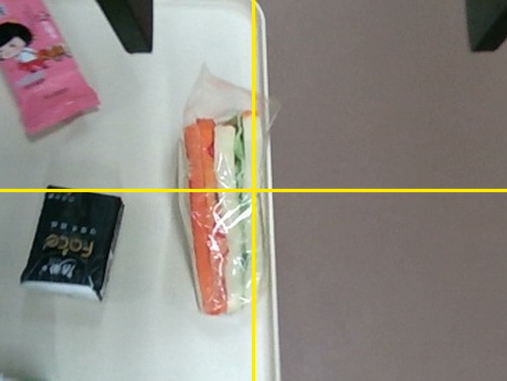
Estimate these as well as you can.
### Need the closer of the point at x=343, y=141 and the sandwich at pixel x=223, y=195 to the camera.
the sandwich at pixel x=223, y=195

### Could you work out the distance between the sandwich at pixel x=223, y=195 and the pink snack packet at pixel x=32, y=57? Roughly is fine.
173 mm

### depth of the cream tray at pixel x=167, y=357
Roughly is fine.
375 mm

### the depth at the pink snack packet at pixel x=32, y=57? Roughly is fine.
399 mm

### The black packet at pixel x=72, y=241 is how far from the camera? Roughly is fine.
368 mm

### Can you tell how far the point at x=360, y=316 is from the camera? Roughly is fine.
399 mm

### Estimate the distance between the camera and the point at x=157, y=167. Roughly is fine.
421 mm

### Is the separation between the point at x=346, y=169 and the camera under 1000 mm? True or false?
true

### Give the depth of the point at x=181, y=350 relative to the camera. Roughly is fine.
377 mm

